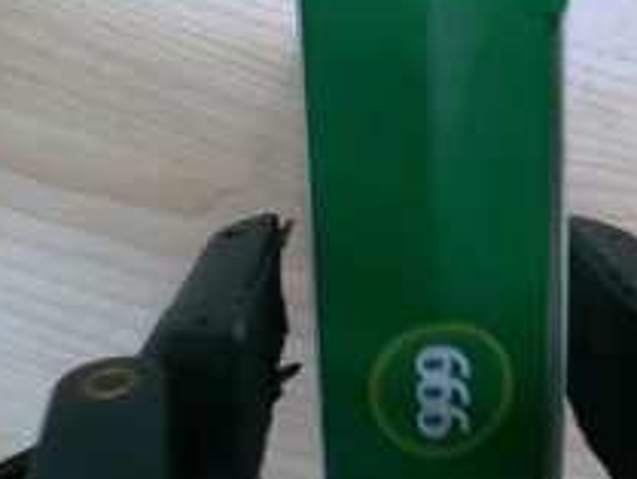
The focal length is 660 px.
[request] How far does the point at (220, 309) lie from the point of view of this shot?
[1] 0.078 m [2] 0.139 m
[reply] 1
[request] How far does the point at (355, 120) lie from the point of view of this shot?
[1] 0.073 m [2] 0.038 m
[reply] 1
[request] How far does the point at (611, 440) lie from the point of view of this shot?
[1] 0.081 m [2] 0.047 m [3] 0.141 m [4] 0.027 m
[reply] 1
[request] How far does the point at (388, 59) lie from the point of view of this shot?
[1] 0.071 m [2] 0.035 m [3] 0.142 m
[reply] 1
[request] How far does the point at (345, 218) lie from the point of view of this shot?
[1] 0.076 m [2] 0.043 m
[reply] 1
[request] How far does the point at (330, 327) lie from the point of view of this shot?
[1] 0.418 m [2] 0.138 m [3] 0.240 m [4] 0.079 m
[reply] 4
